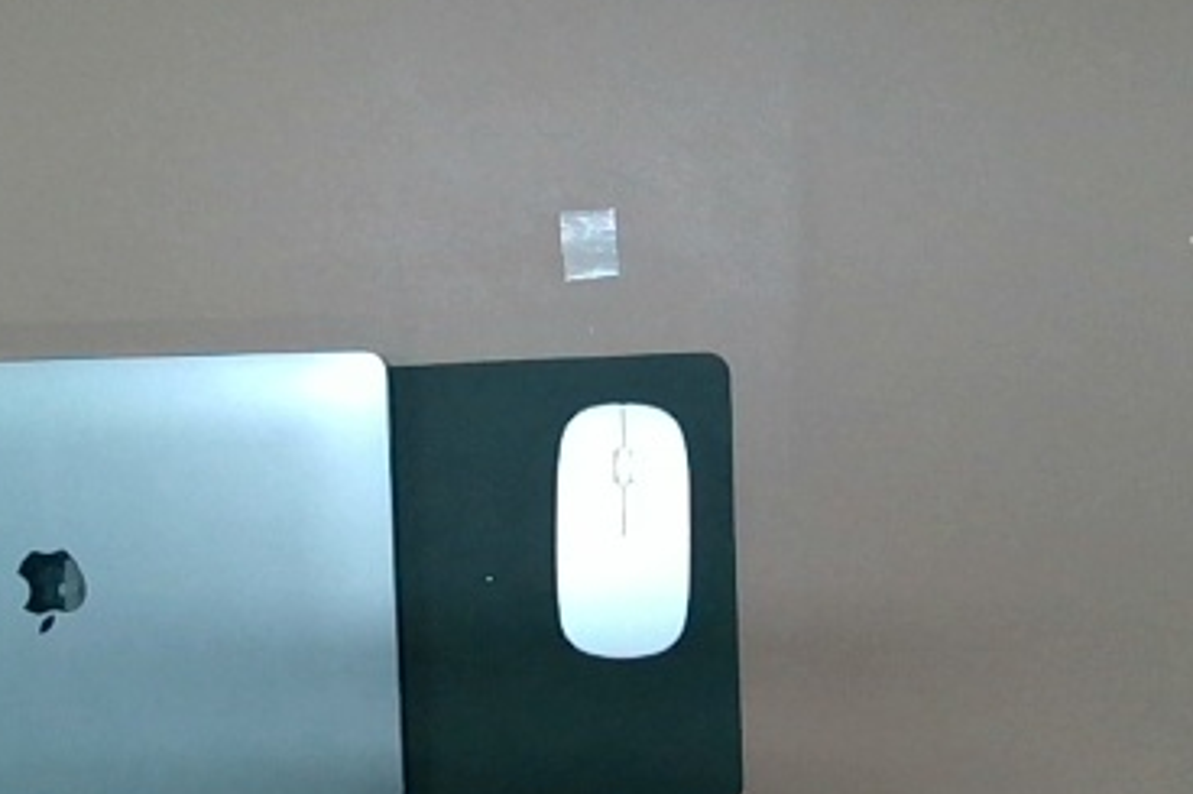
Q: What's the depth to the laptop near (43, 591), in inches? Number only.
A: 22.0
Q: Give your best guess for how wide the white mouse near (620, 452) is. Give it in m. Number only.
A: 0.058
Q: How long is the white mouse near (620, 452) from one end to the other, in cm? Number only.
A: 11.3
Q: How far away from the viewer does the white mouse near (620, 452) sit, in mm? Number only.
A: 559
